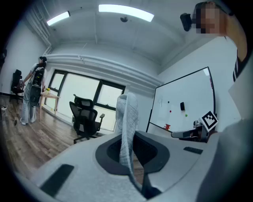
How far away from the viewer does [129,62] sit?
184.2 cm

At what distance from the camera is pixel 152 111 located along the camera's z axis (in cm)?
139.1

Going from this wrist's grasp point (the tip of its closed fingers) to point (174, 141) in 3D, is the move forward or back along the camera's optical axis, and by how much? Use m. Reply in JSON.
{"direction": "back", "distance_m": 0.049}

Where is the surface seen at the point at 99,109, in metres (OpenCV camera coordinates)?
(-1.011, 0.294, 1.955)

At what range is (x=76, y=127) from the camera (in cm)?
85.6

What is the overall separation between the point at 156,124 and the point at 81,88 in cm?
259.7

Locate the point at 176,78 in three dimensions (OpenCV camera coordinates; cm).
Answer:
(115.7, -54.7, 118.0)

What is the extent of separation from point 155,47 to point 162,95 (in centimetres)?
188.3

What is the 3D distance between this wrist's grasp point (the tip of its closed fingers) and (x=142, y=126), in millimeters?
2038

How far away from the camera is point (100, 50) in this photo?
164.1 cm

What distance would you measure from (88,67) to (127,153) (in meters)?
2.390

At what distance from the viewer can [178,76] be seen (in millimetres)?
1103

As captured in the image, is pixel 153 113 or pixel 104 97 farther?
pixel 104 97

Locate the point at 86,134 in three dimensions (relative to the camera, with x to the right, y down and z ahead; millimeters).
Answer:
(-780, 627, 890)

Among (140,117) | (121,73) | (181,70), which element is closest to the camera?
(181,70)

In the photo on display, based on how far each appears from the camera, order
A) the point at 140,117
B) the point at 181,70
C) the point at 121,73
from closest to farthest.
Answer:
the point at 181,70 < the point at 121,73 < the point at 140,117

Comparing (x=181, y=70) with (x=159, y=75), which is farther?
(x=159, y=75)

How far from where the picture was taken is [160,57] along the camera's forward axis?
1.935 metres

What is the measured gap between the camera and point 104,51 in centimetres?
167.8

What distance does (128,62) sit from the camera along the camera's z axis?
182.4 cm

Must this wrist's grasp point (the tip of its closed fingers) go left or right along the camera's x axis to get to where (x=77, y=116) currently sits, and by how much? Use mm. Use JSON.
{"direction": "left", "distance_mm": 869}

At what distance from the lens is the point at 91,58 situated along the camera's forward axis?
1208mm

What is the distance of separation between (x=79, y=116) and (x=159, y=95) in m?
1.636

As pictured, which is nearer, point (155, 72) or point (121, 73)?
point (121, 73)

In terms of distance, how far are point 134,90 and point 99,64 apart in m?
1.335

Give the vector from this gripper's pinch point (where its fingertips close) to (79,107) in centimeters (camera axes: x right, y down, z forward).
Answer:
(-72.4, 4.5, 60.8)

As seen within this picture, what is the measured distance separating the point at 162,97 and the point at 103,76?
1750mm
